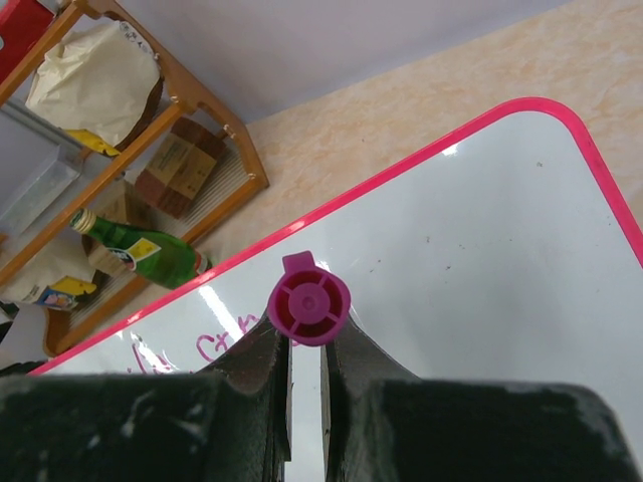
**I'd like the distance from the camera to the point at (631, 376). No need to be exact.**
17 cm.

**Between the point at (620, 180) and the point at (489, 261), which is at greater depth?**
The point at (620, 180).

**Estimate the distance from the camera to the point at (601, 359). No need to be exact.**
17 cm.

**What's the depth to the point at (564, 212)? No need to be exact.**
17 cm.

